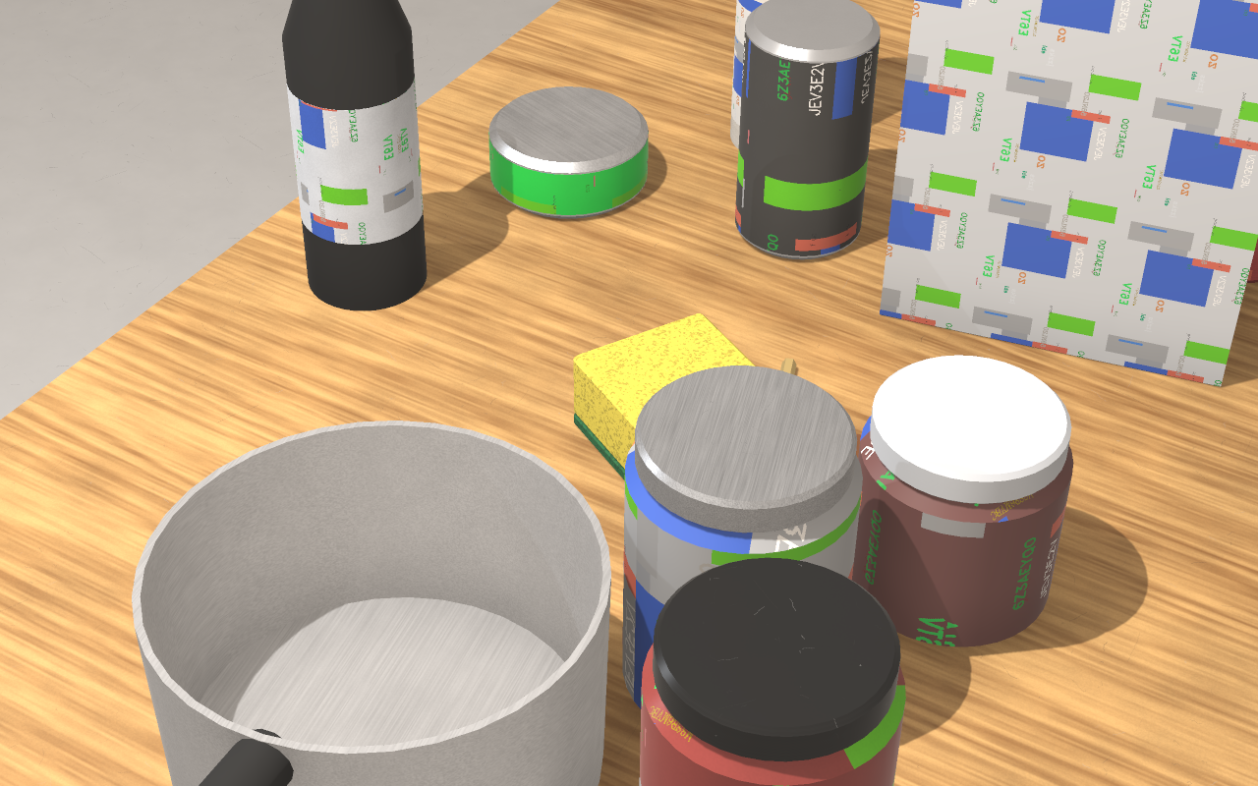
[request] Width across the can seen at 568,152, please.
[reply] 83 mm
[request] Work out how far the jar seen at 771,681 is from the camera's viewpoint.
[reply] 615 mm
